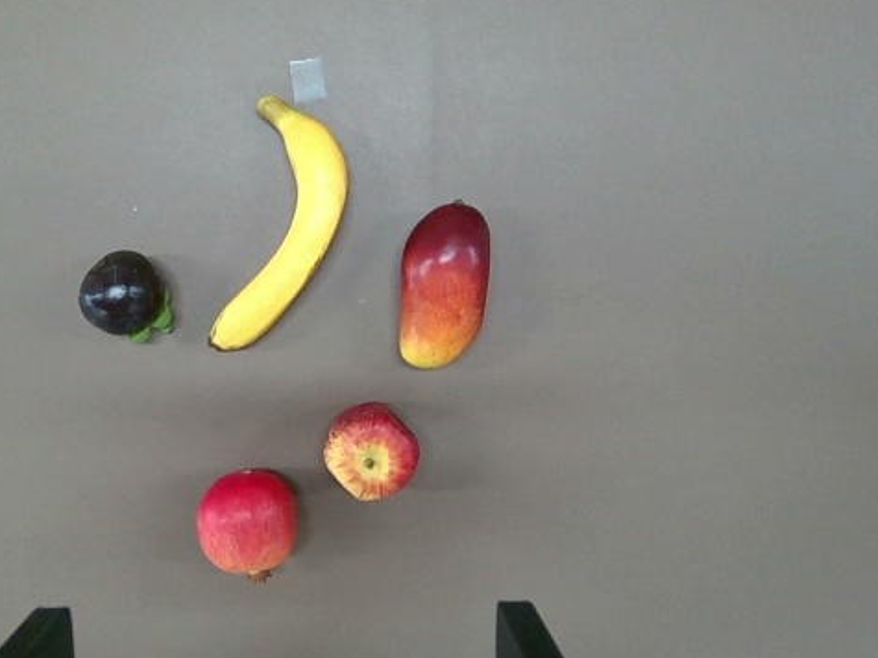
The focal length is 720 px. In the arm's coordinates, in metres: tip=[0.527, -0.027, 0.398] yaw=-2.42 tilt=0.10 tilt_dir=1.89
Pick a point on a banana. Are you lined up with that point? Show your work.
Banana: pixel (318, 213)
Going straight down, the gripper lands at: (342, 336)
Gap right in the picture ≈ -0.014 m
Gap up in the picture ≈ 0.095 m
Picture right, in the arm's axes = (cos(yaw), sin(yaw)) = (cos(-2.42), sin(-2.42)) = (-0.751, -0.661)
Picture up, in the arm's axes = (-sin(yaw), cos(yaw)) = (0.661, -0.751)
Move = gap right * picture right + gap up * picture up = -0.014 * (-0.751, -0.661) + 0.095 * (0.661, -0.751) = (0.073, -0.062) m
Goal = tip + move = (0.527, -0.027) + (0.073, -0.062) = (0.600, -0.089) m
Distance to move = sqrt(0.073^2 + (-0.062)^2) = 0.096 m
Lined up (within 0.02 m)? 0.096 >= 0.02, so no
